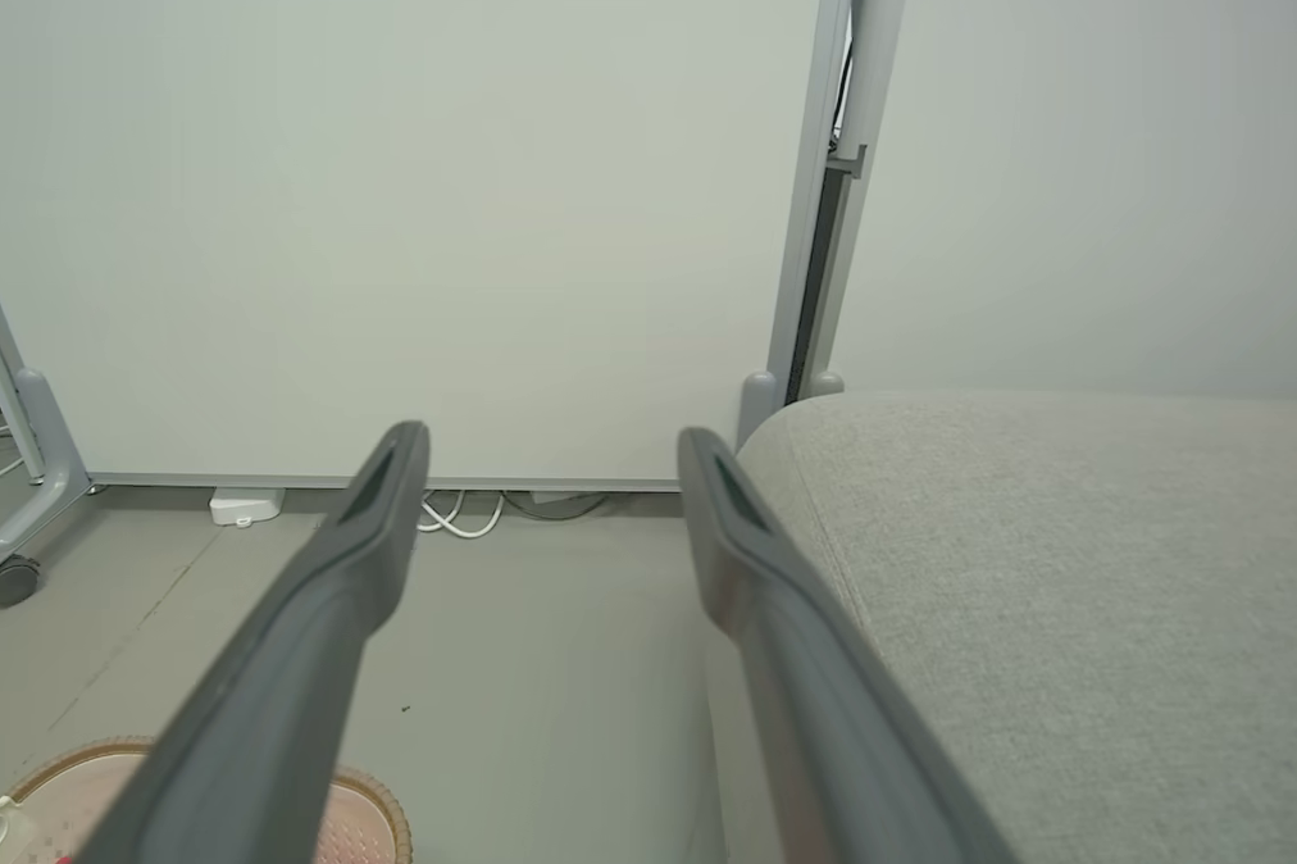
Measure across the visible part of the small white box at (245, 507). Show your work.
Real size ≈ 9.5 cm
Edges: (210, 506), (279, 508)
Size in the image = √((279 − 210)² + (508 − 506)²) = 69 px
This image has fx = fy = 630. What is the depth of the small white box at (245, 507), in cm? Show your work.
Distance = focal length × real size / size in the image = 630 × 9.5 / 69 = 86.7 cm
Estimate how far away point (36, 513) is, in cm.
80.4
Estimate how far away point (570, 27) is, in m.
0.592
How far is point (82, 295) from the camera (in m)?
0.751
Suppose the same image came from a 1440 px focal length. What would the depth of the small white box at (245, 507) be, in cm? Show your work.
Distance = focal length × real size / size in the image = 1440 × 9.5 / 69 = 198.3 cm
